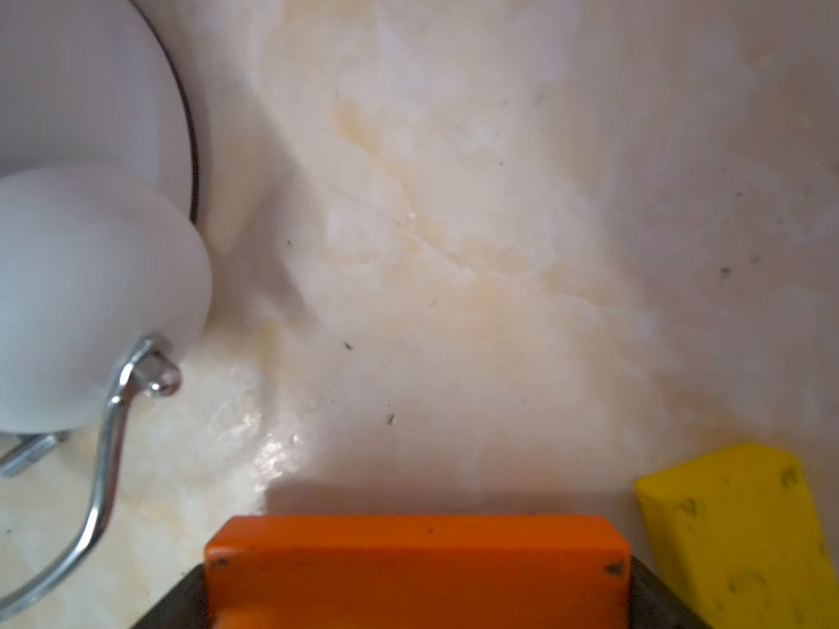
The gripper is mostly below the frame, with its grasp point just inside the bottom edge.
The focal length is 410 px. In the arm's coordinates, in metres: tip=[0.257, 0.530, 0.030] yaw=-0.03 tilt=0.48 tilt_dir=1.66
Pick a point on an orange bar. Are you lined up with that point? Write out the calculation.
Orange bar: at (414, 607)
Spot straight below the gripper: (401, 595)
Error right in the picture ≈ 0.004 m
Error up in the picture ≈ 0.002 m
Picture right, in the arm's axes = (cos(yaw), sin(yaw)) = (cos(-0.03), sin(-0.03)) = (1.000, -0.030)
Picture up, in the arm's axes = (-sin(yaw), cos(yaw)) = (0.030, 1.000)
Move = error right × picture right + error up × picture up = 0.004 × (1.000, -0.030) + 0.002 × (0.030, 1.000) = (0.004, 0.002) m
Target = tip + move = (0.257, 0.530) + (0.004, 0.002) = (0.261, 0.532) m
Distance to move = √(0.004² + 0.002²) = 0.004 m
Lined up (within 0.02 m)? 0.004 < 0.02, so yes
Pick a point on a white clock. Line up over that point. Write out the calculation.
White clock: at (35, 284)
Spot straight below the gripper: (401, 595)
Error right in the picture ≈ -0.050 m
Error up in the picture ≈ 0.061 m
Picture right, in the arm's axes = (cos(yaw), sin(yaw)) = (cos(-0.03), sin(-0.03)) = (1.000, -0.030)
Picture up, in the arm's axes = (-sin(yaw), cos(yaw)) = (0.030, 1.000)
Move = error right × picture right + error up × picture up = -0.050 × (1.000, -0.030) + 0.061 × (0.030, 1.000) = (-0.048, 0.062) m
Target = tip + move = (0.257, 0.530) + (-0.048, 0.062) = (0.209, 0.592) m
Distance to move = √((-0.048)² + 0.062²) = 0.078 m
Lined up before moving (within 0.02 m)? 0.078 ≥ 0.02, so no
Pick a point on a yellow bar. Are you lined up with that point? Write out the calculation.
Yellow bar: at (743, 570)
Spot straight below the gripper: (401, 595)
Error right in the picture ≈ 0.074 m
Error up in the picture ≈ 0.009 m
Picture right, in the arm's axes = (cos(yaw), sin(yaw)) = (cos(-0.03), sin(-0.03)) = (1.000, -0.030)
Picture up, in the arm's axes = (-sin(yaw), cos(yaw)) = (0.030, 1.000)
Move = error right × picture right + error up × picture up = 0.074 × (1.000, -0.030) + 0.009 × (0.030, 1.000) = (0.074, 0.007) m
Target = tip + move = (0.257, 0.530) + (0.074, 0.007) = (0.331, 0.537) m
Distance to move = √(0.074² + 0.007²) = 0.074 m
Lined up (within 0.02 m)? 0.074 ≥ 0.02, so no
